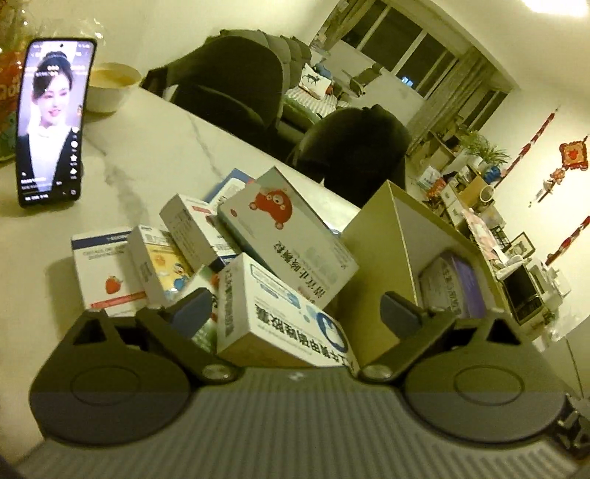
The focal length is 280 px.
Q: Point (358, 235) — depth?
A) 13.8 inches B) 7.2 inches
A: A
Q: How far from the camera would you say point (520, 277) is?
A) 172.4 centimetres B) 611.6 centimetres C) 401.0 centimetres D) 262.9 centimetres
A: A
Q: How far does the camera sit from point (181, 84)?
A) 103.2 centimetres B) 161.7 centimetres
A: A
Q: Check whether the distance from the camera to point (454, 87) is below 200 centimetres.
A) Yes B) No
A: B
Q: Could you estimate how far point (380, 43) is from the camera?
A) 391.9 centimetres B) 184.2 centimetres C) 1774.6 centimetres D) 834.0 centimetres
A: A
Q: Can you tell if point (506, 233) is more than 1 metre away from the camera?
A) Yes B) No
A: A
